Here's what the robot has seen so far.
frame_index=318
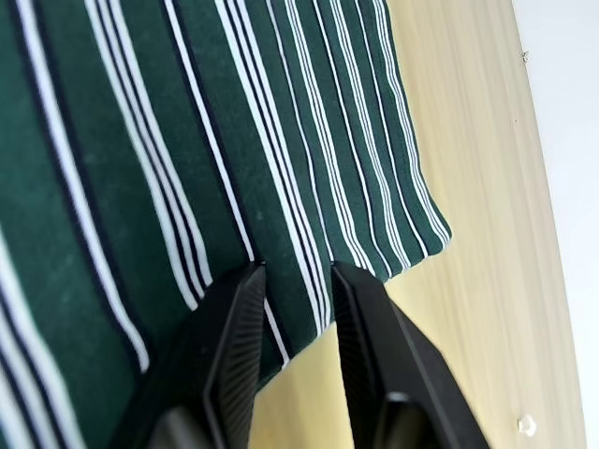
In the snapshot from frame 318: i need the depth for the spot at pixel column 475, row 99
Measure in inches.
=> 11.1
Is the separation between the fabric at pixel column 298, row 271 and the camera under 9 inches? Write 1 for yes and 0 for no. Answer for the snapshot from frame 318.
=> 1
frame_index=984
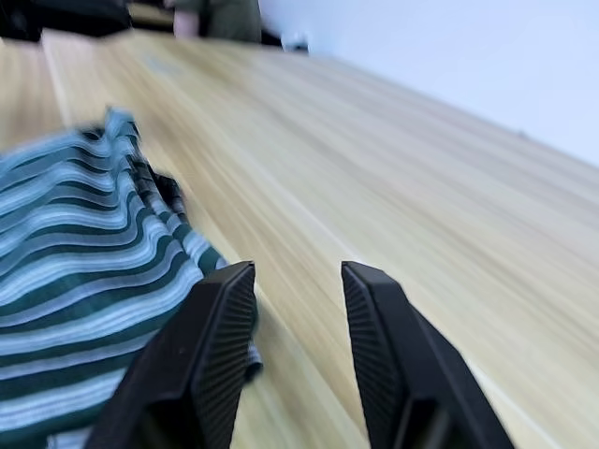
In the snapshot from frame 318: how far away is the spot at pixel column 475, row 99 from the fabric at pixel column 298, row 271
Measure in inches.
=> 11.3
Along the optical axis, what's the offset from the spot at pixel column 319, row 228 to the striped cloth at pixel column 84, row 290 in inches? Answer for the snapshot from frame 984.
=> -4.0
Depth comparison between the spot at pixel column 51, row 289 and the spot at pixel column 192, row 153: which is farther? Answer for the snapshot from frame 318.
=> spot at pixel column 192, row 153
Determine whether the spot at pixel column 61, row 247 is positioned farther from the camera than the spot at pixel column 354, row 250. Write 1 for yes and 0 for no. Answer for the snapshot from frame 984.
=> 0
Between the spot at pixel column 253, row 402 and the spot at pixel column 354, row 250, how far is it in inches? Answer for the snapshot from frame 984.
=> 5.4
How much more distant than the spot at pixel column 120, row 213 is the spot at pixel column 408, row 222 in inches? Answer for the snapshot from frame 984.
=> 3.4
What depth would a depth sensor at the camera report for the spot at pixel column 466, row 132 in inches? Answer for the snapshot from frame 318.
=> 10.1
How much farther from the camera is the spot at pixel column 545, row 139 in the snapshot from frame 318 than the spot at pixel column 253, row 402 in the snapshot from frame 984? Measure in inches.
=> 13.5
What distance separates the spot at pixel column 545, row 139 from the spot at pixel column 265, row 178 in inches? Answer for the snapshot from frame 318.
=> 23.0
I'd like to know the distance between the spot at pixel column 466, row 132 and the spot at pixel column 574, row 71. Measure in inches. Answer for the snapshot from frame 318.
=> 14.1
